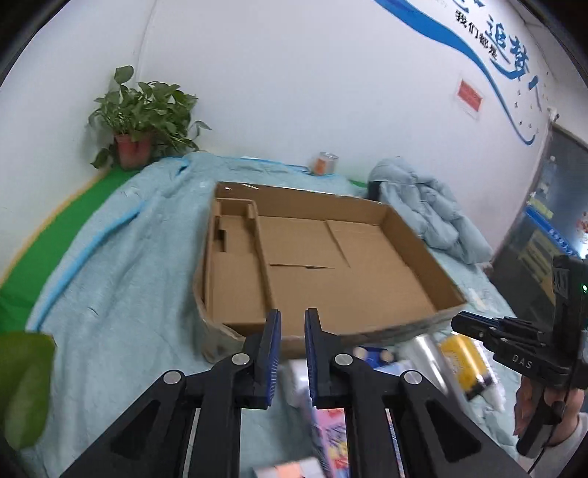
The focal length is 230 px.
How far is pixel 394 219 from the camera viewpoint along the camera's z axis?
2.105 ft

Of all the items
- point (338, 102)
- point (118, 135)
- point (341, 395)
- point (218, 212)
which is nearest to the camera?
point (341, 395)

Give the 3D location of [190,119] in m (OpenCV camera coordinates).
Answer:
(-0.443, -0.524, 0.817)

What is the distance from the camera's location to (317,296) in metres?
0.41

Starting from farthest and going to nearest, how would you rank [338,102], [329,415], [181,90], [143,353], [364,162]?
[364,162] > [338,102] > [181,90] > [143,353] > [329,415]

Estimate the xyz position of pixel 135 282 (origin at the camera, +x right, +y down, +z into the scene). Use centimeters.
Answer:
(-27.9, 7.2, 32.3)

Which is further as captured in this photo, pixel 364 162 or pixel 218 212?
pixel 364 162

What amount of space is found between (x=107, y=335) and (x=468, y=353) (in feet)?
1.86

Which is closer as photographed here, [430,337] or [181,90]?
[430,337]

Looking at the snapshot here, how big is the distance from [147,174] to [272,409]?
705 mm

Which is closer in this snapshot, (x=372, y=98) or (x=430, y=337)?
(x=430, y=337)

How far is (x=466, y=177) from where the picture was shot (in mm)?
1327

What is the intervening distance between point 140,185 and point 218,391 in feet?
2.17

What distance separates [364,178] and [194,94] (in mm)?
960

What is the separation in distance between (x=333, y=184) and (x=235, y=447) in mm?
998

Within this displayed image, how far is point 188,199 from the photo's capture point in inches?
23.38

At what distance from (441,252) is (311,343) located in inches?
32.64

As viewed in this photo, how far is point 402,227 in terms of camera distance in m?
0.61

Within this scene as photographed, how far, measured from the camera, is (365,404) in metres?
0.05

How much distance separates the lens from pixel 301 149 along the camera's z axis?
1035 mm

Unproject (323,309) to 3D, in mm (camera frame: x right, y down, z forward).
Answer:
(53, 126, 391)

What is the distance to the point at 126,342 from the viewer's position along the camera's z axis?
23.6 cm

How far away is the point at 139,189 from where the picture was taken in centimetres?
51.3
